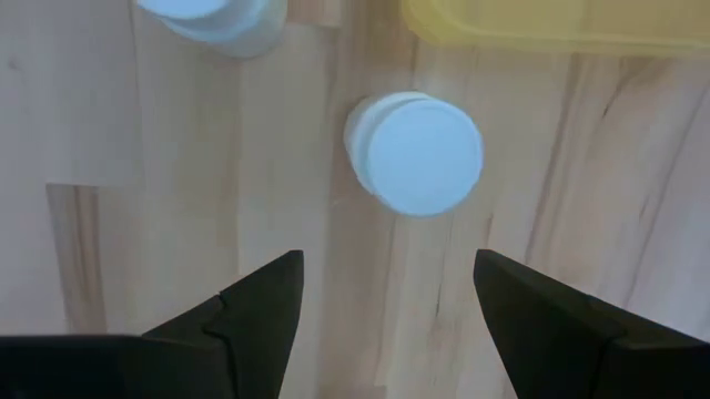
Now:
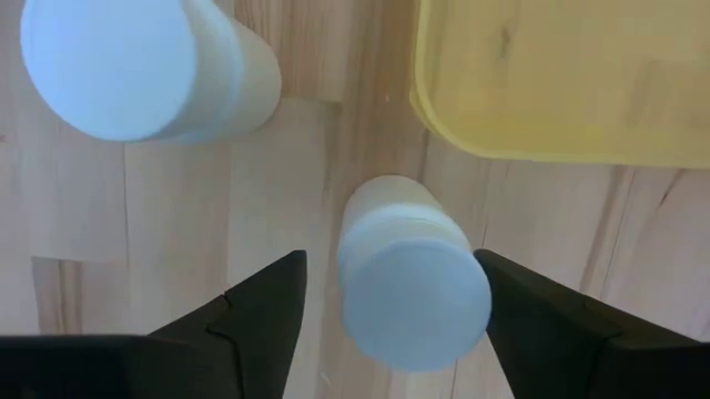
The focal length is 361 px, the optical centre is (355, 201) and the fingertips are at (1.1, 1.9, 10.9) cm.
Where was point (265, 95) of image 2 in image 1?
[278, 14]
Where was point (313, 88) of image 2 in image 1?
[314, 13]
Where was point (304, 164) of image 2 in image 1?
[307, 87]
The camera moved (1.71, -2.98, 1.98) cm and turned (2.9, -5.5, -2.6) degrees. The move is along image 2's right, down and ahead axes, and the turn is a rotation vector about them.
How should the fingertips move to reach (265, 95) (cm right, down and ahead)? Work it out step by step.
Match in image 1: (278, 14)
Lens distortion: small
Corrected for the turn = (278, 14) rotated by (-2.9, 5.5, 2.6) degrees = (323, 37)
Disparity in x = 323 - 265 = 58 px
Pixels from centre = 323 - 355 = -32 px
Depth = (focal length × move right - pixels from centre × move ahead) / disparity = (361 × 1.71 - (-32) × 1.98) / 58 = (617.31 - (-63.36)) / 58 = 680.67 / 58 = 11.7 cm
Right of the camera = (x - centre x) × depth / focal length = (265 - 355) × 11.7 / 361 = -2.9 cm
Down from the camera = (y - centre y) × depth / focal length = (95 - 201) × 11.7 / 361 = -3.4 cm
Offset = (right, down, depth) - fingertips = (-2.9, -3.4, 11.7) - (1.1, 1.9, 10.9) = (-4.0, -5.3, 0.8) cm
Between the fingers? no
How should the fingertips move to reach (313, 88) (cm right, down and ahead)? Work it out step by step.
Match in image 1: (314, 13)
Lens distortion: small
Corrected for the turn = (314, 13) rotated by (-2.9, 5.5, 2.6) degrees = (357, 36)
Disparity in y = 36 - 88 = -52 px
Pixels from centre = 36 - 201 = -165 px
Depth = (focal length × move down - pixels from centre × move ahead) / disparity = (361 × (-2.98) - (-165) × 1.98) / (-52) = (-1075.78 - (-326.7)) / (-52) = -749.08 / (-52) = 14.4 cm
Right of the camera = (x - centre x) × depth / focal length = (313 - 355) × 14.4 / 361 = -1.7 cm
Down from the camera = (y - centre y) × depth / focal length = (88 - 201) × 14.4 / 361 = -4.5 cm
Offset = (right, down, depth) - fingertips = (-1.7, -4.5, 14.4) - (1.1, 1.9, 10.9) = (-2.8, -6.4, 3.5) cm
Between the fingers? no
